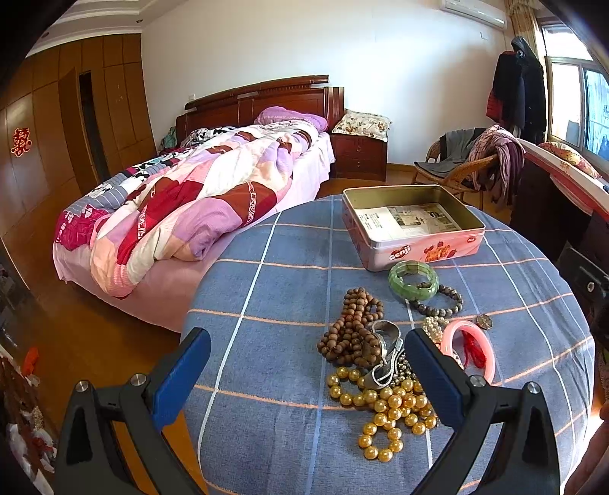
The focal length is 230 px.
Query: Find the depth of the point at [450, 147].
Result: Depth: 121 centimeters.
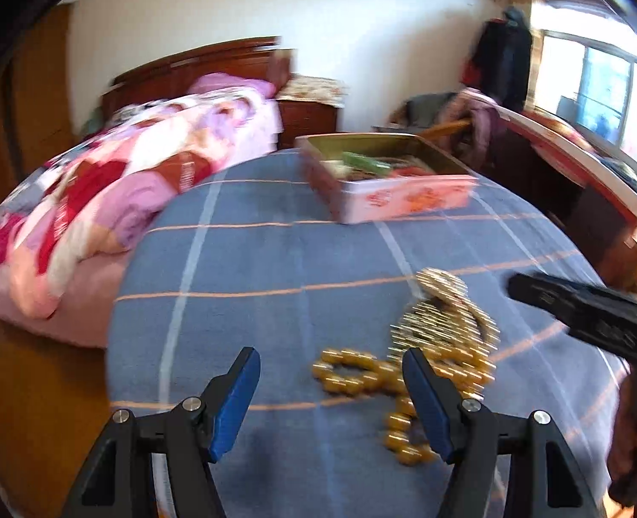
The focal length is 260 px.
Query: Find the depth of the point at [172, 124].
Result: Depth: 72 centimeters.
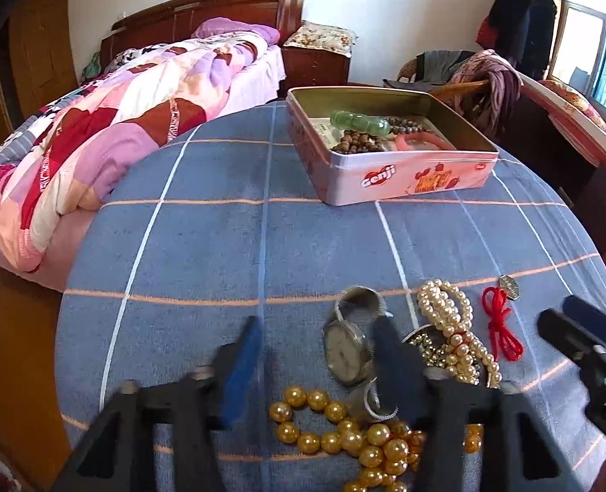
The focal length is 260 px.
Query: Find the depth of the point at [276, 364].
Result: Depth: 13 centimeters.
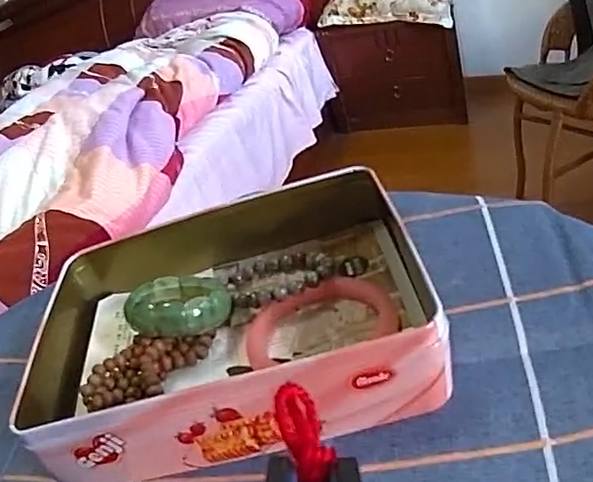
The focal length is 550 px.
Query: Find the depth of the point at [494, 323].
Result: Depth: 25 centimeters.
